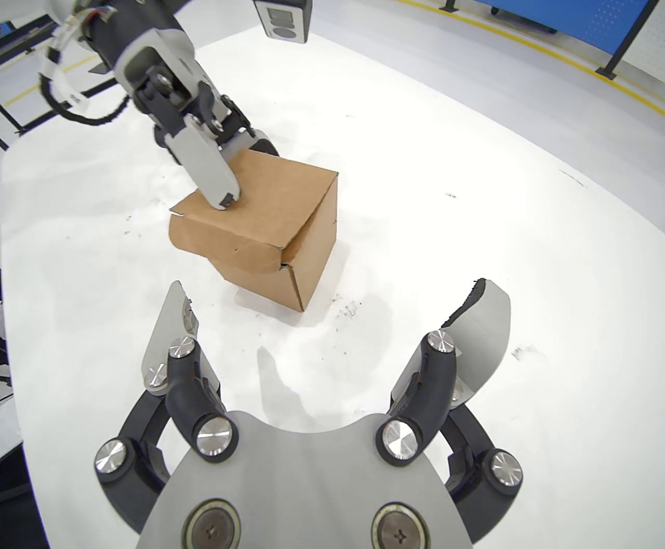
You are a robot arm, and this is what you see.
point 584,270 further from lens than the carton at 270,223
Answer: Yes
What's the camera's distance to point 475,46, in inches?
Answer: About 62.8 inches.
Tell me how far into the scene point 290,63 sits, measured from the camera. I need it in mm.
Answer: Roughly 409 millimeters from the viewpoint.
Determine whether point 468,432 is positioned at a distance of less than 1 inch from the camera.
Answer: No
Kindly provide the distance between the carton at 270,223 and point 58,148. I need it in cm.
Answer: ~43.3 centimeters
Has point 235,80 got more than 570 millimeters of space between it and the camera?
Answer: No
